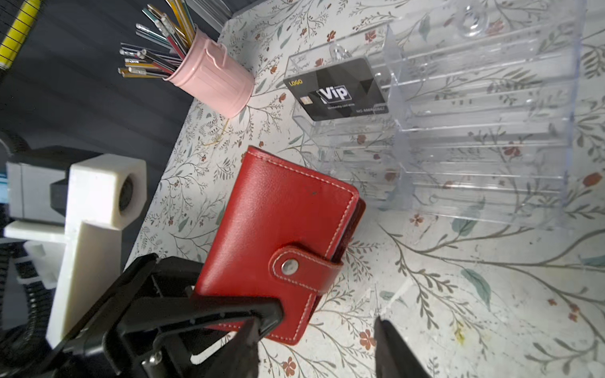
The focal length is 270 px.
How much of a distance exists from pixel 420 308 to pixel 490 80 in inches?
7.35

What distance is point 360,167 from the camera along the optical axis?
0.278m

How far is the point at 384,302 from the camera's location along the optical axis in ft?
0.723

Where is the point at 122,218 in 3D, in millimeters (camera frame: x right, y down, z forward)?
(-84, 13, 132)

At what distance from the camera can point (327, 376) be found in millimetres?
233

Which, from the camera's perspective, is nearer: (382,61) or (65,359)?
(65,359)

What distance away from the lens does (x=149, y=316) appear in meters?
0.132

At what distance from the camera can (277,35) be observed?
18.90 inches

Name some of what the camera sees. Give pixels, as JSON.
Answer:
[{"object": "clear acrylic box", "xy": [487, 135]}]

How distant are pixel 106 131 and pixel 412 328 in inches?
25.87

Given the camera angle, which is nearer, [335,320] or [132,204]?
[132,204]

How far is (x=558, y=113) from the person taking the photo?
179 millimetres

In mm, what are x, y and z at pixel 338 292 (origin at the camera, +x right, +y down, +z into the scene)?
(35, 90, 250)

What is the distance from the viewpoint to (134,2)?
58.8 cm

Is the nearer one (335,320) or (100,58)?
(335,320)

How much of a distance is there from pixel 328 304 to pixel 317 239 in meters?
0.128

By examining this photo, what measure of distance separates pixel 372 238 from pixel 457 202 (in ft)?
0.256

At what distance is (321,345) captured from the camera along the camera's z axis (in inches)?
9.65
